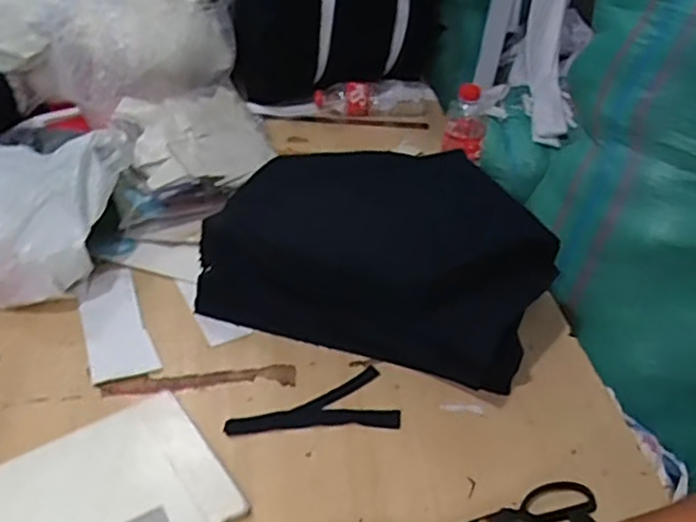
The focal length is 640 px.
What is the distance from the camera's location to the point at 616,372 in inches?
32.38

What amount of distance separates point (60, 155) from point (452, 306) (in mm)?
529

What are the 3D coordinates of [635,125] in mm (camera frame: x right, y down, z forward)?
(384, -181, 841)

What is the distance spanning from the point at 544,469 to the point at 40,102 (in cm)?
107.6

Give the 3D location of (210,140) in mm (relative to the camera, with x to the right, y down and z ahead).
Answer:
(-216, -190, 1029)

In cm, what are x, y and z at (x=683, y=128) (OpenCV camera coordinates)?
(42.5, -16.8, 79.3)

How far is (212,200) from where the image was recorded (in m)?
0.984

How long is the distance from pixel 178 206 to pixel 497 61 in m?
1.004

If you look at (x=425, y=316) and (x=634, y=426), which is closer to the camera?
(x=425, y=316)

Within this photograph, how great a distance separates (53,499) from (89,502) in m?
0.033

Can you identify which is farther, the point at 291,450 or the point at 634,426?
the point at 634,426

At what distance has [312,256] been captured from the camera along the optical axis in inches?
31.41

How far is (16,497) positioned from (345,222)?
451 mm

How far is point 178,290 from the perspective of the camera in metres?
0.880

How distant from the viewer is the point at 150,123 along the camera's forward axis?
3.433 ft

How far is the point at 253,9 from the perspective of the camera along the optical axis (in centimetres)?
125.1

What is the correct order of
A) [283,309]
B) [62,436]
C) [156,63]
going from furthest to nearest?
[156,63] → [283,309] → [62,436]

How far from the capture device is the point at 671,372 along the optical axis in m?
0.806

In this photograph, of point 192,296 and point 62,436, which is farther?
point 192,296

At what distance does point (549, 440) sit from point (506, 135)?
0.679m

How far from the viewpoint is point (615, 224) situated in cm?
85.3

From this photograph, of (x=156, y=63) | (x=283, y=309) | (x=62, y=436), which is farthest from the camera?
(x=156, y=63)

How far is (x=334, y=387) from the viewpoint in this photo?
76.1cm
